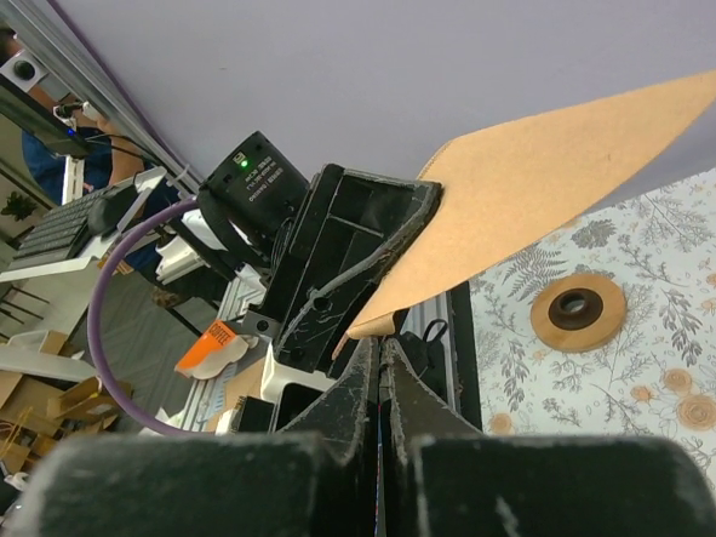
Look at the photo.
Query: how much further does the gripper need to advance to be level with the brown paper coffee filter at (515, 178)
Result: 3.2 cm
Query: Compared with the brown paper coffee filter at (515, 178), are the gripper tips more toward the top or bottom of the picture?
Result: Bottom
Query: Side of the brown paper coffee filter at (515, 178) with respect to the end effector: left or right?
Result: Right
